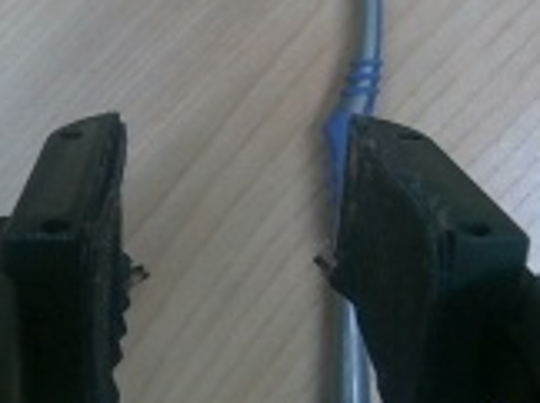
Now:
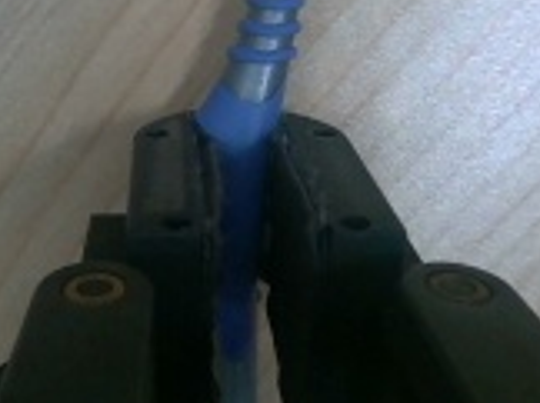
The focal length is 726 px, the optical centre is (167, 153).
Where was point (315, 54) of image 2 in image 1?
[381, 94]
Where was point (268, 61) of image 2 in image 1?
[363, 93]
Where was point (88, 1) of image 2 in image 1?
[250, 59]
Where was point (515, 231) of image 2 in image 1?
[509, 207]
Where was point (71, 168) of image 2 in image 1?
[232, 156]
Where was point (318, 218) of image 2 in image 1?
on the gripper
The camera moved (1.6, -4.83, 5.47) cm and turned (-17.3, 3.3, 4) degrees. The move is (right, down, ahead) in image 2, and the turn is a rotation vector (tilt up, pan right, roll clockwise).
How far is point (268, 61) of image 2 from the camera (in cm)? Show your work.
Same point in image 1: (363, 93)
Lens distortion: small
Corrected for the turn = (363, 93) rotated by (17.3, -3.3, -4) degrees = (319, -151)
Disparity in y = -151 - 61 = -212 px
Pixels from centre = -151 - 153 = -304 px
Depth = (focal length * move down - pixels from centre * move ahead) / disparity = (726 * (-4.83) - (-304) * 5.47) / (-212) = (-3506.58 - (-1662.88)) / (-212) = -1843.7 / (-212) = 8.7 cm
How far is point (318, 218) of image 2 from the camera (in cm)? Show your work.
Same point in image 1: it moves with the camera, so can't triangulate
Estimated depth: about 7.5 cm
